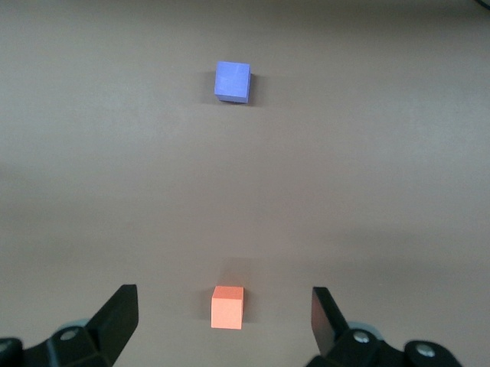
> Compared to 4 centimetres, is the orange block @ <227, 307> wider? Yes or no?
Yes
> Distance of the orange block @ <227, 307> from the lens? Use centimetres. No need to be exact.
I'd estimate 59 centimetres.
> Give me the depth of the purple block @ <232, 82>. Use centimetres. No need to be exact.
Looks like 54 centimetres.
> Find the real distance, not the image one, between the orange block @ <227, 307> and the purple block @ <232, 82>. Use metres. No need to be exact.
That's roughly 0.44 metres.
